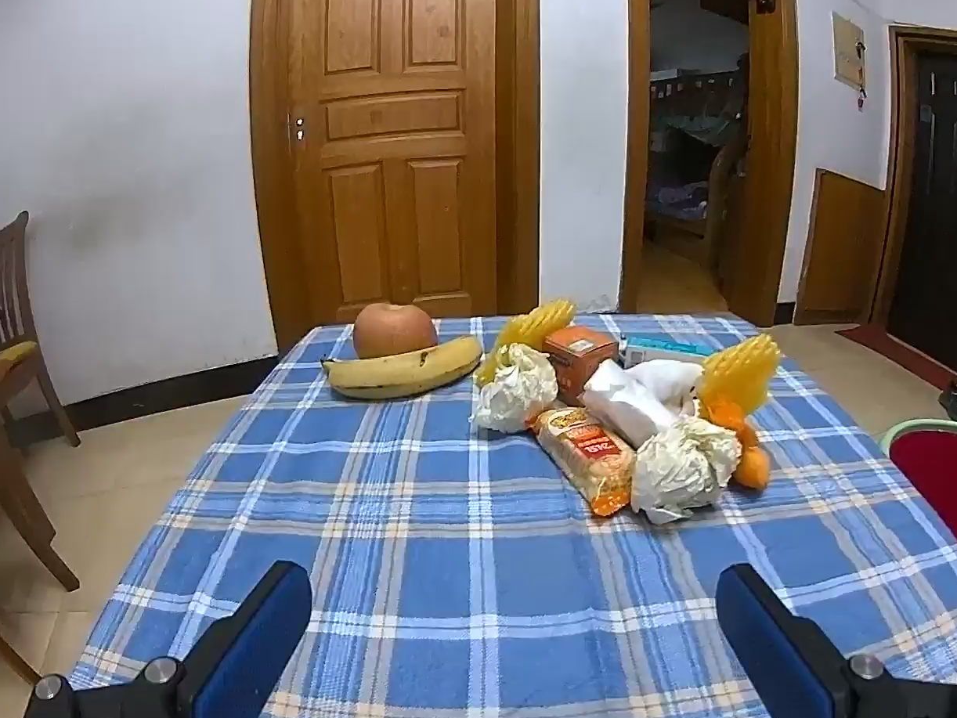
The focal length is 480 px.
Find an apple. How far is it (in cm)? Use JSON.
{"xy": [396, 329], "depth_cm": 39.7}
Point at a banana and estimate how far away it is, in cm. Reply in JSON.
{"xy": [402, 372], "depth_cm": 37.7}
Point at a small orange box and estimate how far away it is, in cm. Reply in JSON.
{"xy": [580, 352], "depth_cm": 34.9}
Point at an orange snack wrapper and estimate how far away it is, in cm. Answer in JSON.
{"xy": [590, 462], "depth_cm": 28.3}
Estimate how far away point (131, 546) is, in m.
0.938
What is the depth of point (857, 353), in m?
2.011
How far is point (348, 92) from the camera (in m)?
1.377
